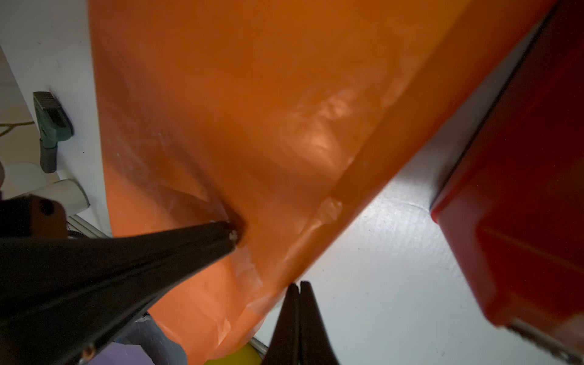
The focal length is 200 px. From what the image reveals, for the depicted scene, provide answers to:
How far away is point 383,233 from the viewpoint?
0.139 m

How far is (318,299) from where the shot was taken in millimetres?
191

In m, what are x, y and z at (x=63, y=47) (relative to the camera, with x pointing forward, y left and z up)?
(0.252, 0.291, 0.150)

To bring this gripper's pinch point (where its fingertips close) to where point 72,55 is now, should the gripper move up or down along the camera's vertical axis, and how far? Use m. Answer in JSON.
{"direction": "up", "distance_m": 0.190}

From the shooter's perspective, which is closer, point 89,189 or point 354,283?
point 354,283

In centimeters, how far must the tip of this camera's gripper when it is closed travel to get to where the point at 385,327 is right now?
11.9

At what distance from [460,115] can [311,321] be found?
4.27 inches

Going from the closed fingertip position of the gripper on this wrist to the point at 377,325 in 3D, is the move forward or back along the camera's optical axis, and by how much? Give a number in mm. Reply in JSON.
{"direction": "forward", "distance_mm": 74}

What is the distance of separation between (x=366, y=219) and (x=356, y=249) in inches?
1.05

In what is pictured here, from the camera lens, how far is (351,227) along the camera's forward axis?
0.487 feet

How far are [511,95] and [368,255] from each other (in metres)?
0.114

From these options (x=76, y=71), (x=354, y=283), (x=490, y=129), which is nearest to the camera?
(x=490, y=129)

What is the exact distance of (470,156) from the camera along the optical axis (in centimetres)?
9.6

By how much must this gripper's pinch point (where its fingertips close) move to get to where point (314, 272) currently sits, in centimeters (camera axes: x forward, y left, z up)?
(8.7, -1.5, -2.8)

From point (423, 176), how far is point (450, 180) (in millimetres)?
13

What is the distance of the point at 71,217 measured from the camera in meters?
0.475

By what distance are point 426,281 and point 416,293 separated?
1.3cm

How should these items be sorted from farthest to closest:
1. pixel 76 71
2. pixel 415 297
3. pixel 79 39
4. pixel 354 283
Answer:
pixel 76 71 > pixel 79 39 > pixel 354 283 > pixel 415 297

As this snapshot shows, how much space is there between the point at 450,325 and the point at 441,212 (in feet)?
0.291

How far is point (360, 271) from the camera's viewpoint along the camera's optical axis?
0.158 meters

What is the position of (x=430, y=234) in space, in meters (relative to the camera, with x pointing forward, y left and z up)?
(0.125, -0.081, -0.032)

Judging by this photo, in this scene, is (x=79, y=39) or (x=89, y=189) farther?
(x=89, y=189)

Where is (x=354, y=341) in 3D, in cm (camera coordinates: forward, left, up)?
(18.8, -5.2, -14.1)

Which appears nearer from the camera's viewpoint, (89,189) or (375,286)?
(375,286)

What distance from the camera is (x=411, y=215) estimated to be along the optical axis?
0.413 feet

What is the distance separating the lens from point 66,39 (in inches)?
9.52

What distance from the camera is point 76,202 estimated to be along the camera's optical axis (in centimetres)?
39.0
